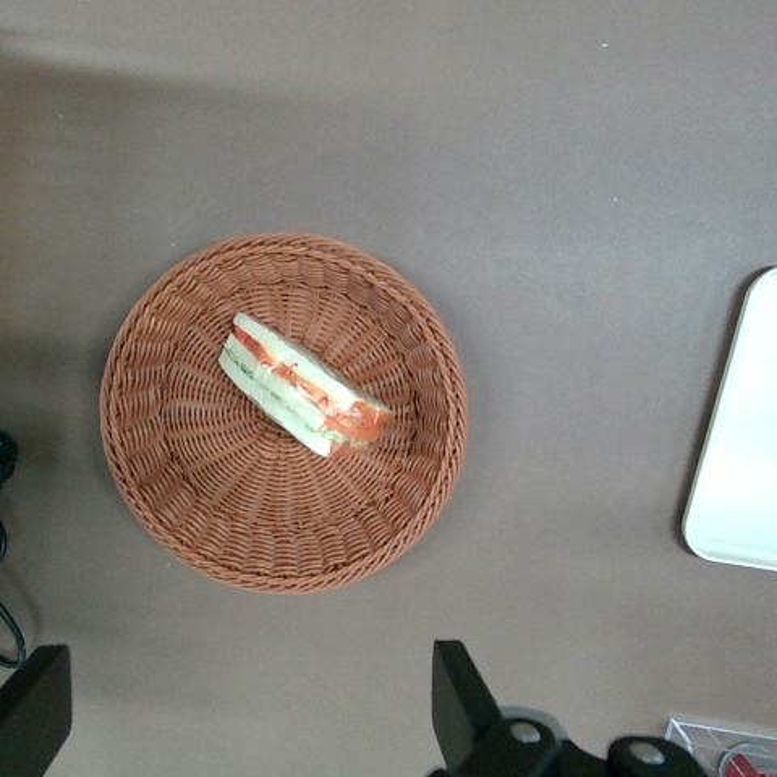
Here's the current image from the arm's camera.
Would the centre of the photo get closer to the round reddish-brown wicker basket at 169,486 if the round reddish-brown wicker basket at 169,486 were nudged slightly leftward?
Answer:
No.
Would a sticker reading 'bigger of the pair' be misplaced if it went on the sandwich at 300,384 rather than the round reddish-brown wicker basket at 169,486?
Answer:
Yes.
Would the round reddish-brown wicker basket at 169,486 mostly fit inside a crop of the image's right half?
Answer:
No.
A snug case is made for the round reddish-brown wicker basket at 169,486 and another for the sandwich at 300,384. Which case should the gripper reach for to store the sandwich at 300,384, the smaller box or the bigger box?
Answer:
The smaller box.
